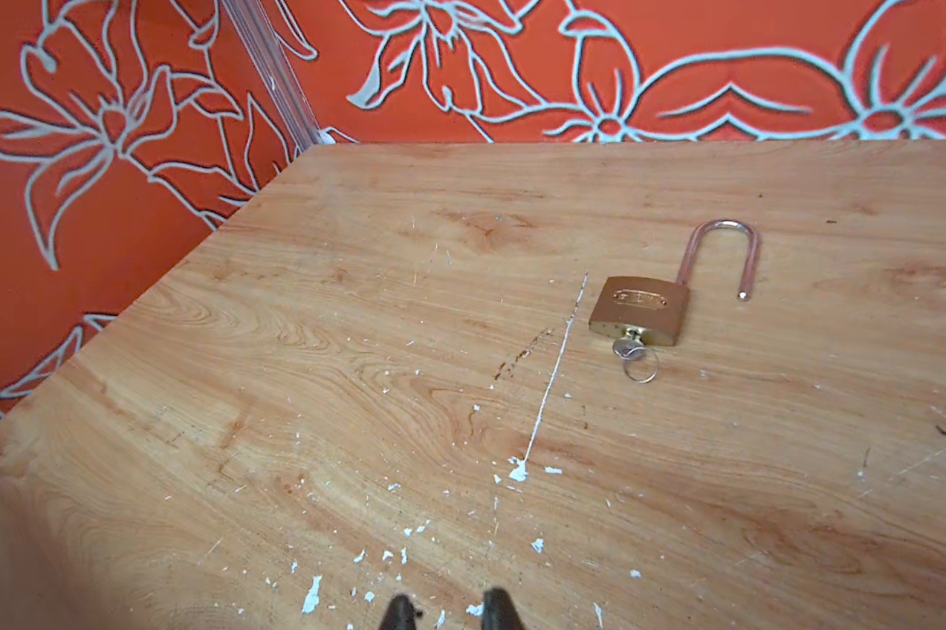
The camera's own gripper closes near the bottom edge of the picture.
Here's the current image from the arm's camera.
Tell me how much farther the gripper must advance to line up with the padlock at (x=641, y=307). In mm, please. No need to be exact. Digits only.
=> 252
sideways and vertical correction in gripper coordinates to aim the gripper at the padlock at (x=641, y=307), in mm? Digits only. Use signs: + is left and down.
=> -137, 54
